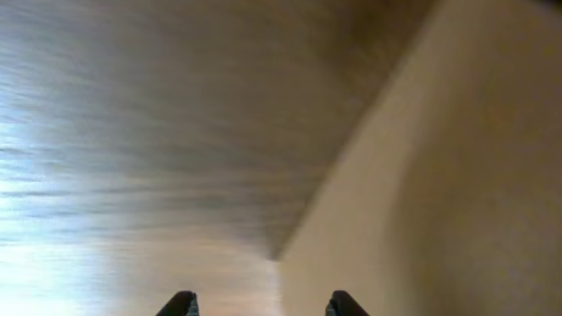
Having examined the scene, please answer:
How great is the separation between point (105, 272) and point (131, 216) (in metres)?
0.04

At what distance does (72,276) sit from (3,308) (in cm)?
4.5

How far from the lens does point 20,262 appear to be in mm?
156

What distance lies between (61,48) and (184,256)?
3.86 inches

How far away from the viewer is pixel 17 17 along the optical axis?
0.305ft

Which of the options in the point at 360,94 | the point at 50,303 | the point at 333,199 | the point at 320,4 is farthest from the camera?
the point at 50,303

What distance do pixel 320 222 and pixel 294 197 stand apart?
1.4 centimetres

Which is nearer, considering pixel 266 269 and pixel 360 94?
pixel 360 94

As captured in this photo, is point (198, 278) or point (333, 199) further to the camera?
point (198, 278)

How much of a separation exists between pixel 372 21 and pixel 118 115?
7.6 centimetres

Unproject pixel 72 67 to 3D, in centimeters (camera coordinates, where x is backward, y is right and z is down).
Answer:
(-10.3, -5.5, -2.4)

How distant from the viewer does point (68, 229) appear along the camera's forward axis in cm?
14.6

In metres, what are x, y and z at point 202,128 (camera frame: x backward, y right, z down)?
(-0.122, -0.024, -0.009)

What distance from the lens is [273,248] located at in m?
0.17

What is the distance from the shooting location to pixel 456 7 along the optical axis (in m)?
0.10

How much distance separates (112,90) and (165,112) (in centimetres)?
1.6

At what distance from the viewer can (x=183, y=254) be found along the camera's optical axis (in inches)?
6.51

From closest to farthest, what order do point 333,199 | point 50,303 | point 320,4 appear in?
1. point 320,4
2. point 333,199
3. point 50,303

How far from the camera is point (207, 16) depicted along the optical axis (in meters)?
0.10

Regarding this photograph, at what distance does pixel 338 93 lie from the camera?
12.0 centimetres

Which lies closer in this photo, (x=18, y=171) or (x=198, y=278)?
(x=18, y=171)

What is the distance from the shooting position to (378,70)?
4.56 inches

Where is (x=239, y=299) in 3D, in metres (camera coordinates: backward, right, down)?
(-0.197, -0.021, 0.071)
